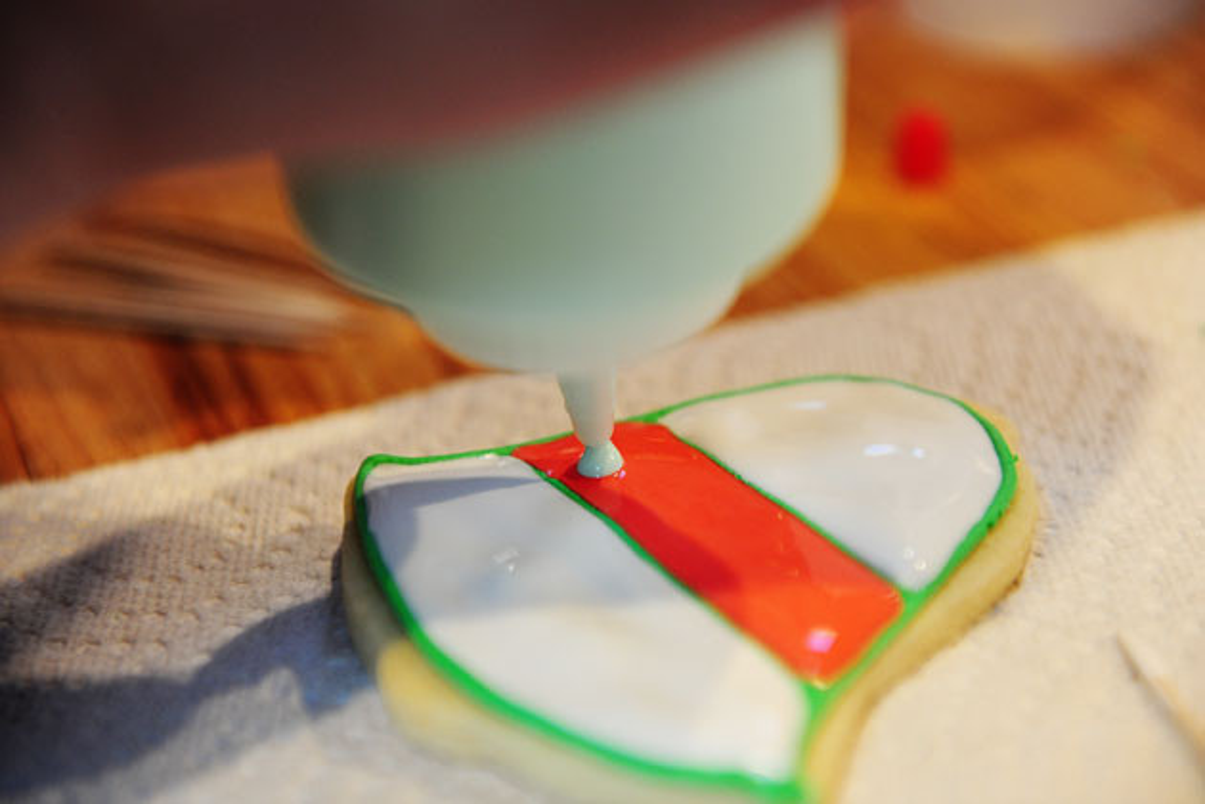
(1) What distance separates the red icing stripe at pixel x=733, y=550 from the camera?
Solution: about 8.4 in
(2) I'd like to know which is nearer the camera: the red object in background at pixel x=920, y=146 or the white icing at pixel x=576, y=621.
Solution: the white icing
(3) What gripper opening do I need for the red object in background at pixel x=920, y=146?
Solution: about 0.4 in
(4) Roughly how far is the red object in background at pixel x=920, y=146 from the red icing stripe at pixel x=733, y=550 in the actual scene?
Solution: about 6.1 in
